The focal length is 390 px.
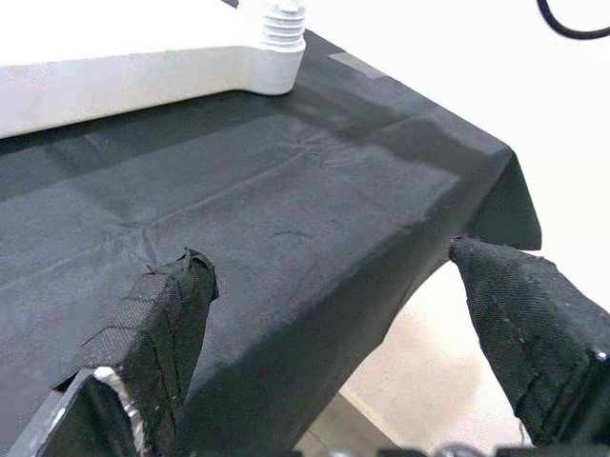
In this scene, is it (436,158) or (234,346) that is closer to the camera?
(234,346)

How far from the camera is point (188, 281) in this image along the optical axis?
0.282 ft

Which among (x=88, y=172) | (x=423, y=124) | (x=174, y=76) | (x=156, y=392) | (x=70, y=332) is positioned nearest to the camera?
(x=156, y=392)

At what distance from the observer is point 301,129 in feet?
1.05

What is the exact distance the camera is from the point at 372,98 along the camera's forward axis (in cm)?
40.3

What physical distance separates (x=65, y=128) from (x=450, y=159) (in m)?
0.30

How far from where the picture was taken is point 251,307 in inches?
7.36

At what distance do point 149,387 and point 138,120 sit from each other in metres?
0.24

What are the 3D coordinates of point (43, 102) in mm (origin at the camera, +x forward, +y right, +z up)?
(224, -155, 73)

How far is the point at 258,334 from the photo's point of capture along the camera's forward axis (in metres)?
0.18

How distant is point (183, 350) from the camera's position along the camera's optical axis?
8.4cm

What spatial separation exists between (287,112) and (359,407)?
25.68 inches

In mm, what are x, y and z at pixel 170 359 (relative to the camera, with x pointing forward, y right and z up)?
(76, -27, -26)

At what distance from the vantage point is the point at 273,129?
30.8cm

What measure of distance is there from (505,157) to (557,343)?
0.35 metres

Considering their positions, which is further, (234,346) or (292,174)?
(292,174)

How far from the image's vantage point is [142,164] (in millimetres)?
237

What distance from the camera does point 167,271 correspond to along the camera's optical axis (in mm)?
83

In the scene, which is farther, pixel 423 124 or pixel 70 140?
pixel 423 124

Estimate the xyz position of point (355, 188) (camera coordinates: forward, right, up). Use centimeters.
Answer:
(28.1, 3.3, 2.8)

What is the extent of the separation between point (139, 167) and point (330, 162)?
135 millimetres

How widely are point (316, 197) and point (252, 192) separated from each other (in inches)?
1.74

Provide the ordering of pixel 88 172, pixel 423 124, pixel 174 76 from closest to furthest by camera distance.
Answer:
pixel 88 172, pixel 174 76, pixel 423 124
